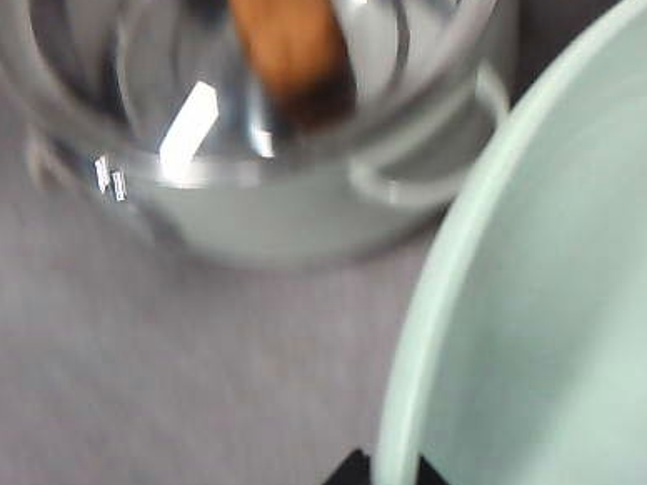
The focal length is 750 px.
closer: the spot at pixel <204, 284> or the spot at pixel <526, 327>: The spot at pixel <526, 327>
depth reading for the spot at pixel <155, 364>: 42 centimetres
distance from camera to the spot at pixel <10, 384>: 43 centimetres
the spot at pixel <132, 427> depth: 41 centimetres
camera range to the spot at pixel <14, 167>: 48 centimetres
